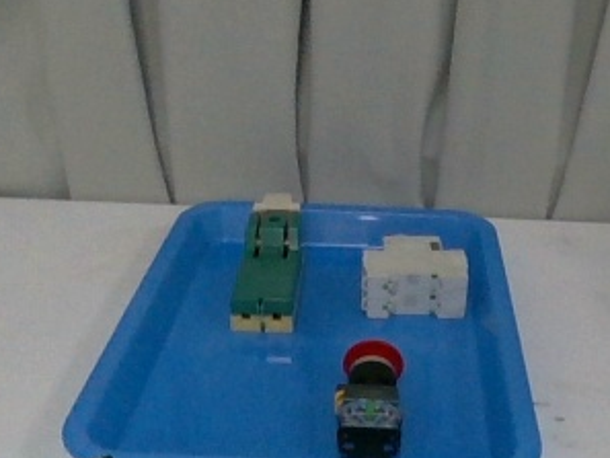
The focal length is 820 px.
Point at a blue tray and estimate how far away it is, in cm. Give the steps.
Position in the image: (206, 385)
Endpoints: (115, 331), (524, 363)
Size in pixels = √((524 - 115)² + (363 - 331)²) = 410 px
Physical size ≈ 26.2 cm
Distance = focal length · physical size / size in pixels = 820 · 26.2 / 410 = 52.4 cm
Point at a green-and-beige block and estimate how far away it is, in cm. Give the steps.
Position in the image: (268, 263)
Endpoints: (241, 262), (301, 269)
Size in pixels = √((301 - 241)² + (269 - 262)²) = 60 px
Physical size ≈ 4.5 cm
Distance = focal length · physical size / size in pixels = 820 · 4.5 / 60 = 61.5 cm
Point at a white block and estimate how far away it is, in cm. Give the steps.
Position in the image: (415, 280)
Endpoints: (362, 277), (467, 277)
Size in pixels = 467 - 362 = 105 px
Physical size ≈ 7.5 cm
Distance = focal length · physical size / size in pixels = 820 · 7.5 / 105 = 58.6 cm
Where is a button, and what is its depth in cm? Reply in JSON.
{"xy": [372, 399], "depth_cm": 47.5}
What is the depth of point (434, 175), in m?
0.725
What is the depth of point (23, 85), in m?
0.688
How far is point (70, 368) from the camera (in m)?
0.547
